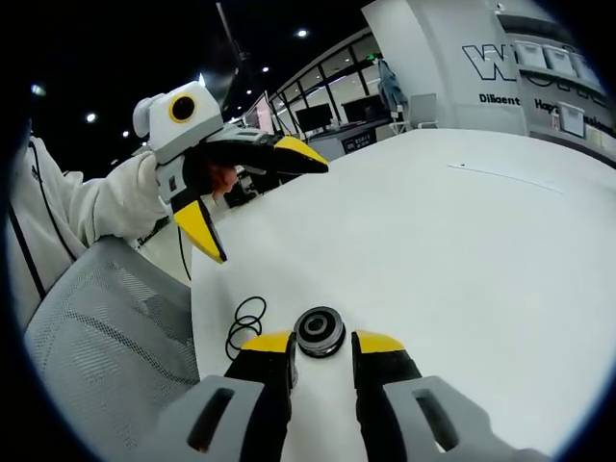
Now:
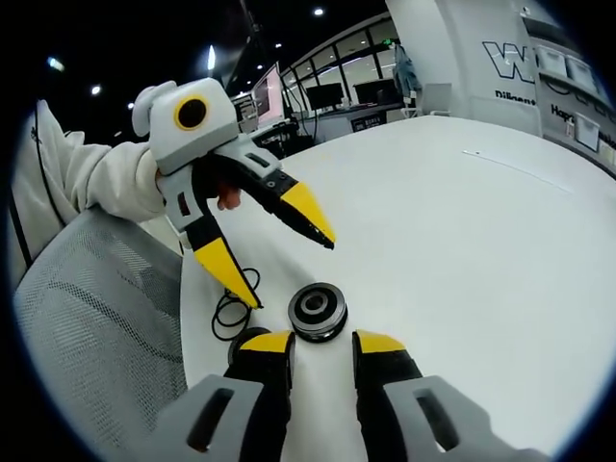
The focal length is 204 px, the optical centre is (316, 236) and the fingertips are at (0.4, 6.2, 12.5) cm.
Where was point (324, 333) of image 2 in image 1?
[325, 349]
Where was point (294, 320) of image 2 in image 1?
[298, 339]
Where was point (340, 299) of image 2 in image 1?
[338, 321]
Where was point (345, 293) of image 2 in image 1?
[341, 314]
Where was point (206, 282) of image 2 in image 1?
[215, 309]
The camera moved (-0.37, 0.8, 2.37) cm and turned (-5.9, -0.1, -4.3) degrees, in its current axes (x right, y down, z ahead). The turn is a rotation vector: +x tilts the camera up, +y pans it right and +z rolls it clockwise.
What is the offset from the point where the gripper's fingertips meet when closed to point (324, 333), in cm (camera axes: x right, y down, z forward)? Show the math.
Match in image 1: (325, 349)
Lens distortion: too large to triangulate
Depth by eye ≈ 12.5 cm
Right of the camera ≈ 0.5 cm
Down from the camera ≈ 6.4 cm
Offset = (right, down, depth) - fingertips = (0.5, 6.4, 12.5) - (0.4, 6.2, 12.5) = (0.1, 0.2, 0.0) cm
Between the fingers? yes
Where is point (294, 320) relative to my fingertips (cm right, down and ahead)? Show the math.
Match in image 1: (298, 339)
Lens distortion: small
With the camera's turn undone = (298, 339) rotated by (5.9, 0.1, 4.3) degrees = (293, 312)
Shift in y = 312 - 320 = -8 px, too small to triangulate
Depth by eye ≈ 13.3 cm
Right of the camera ≈ -1.6 cm
Down from the camera ≈ 5.8 cm
Offset = (right, down, depth) - fingertips = (-1.6, 5.8, 13.3) - (0.4, 6.2, 12.5) = (-2.0, -0.4, 0.8) cm
Between the fingers? maybe
